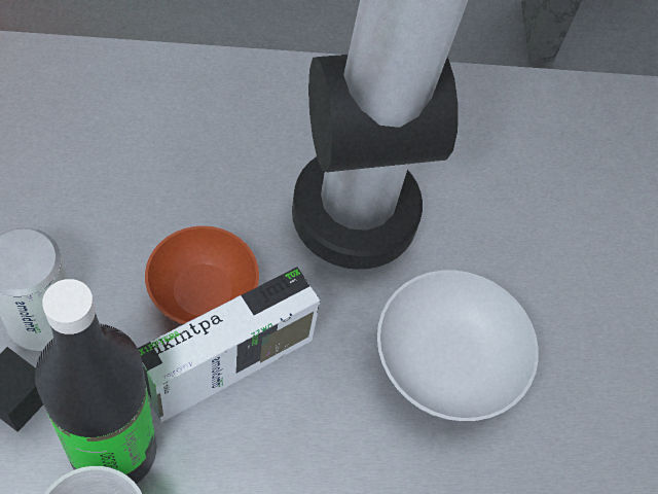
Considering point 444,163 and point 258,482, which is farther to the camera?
point 444,163

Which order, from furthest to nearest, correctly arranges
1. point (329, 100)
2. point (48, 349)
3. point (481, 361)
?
point (481, 361) → point (329, 100) → point (48, 349)

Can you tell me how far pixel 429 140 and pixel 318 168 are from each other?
19.3 cm

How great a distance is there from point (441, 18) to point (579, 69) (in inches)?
54.58

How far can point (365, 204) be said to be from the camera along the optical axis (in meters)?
0.90

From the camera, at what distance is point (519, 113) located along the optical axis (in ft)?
3.56

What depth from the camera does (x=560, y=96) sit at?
1.10 metres

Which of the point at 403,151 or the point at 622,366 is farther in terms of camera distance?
the point at 622,366

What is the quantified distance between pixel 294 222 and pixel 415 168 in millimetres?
155

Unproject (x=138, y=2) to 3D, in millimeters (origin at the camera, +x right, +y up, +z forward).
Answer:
(-389, 498, 1937)

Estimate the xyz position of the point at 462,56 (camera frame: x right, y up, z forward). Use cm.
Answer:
(27.4, 39.3, 195.5)

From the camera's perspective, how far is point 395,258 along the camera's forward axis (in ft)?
3.18

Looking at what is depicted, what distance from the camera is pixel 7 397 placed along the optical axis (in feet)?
2.67

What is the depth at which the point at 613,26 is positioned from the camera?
2.04 metres

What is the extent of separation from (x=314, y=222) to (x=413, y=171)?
0.15m

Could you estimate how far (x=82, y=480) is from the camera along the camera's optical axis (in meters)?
0.74

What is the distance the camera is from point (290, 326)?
853mm
